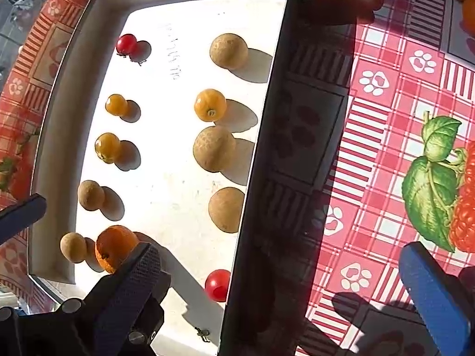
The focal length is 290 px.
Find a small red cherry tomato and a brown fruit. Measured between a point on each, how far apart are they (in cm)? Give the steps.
Small red cherry tomato: at (127, 43), depth ~ 20.3 cm
Brown fruit: at (225, 205), depth ~ 16.1 cm
Offset in the image plane ~ 16.1 cm
Depth offset = 20.3 - 16.1 = 4.2 cm
Total distance = sqrt(offset in the image plane**2 + depth offset**2) = sqrt(16.1**2 + 4.2**2) = 16.6 cm
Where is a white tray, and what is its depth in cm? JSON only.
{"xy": [181, 9], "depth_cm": 21.2}
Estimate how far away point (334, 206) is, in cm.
17.2
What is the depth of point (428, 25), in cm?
17.4
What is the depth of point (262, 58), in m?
0.191
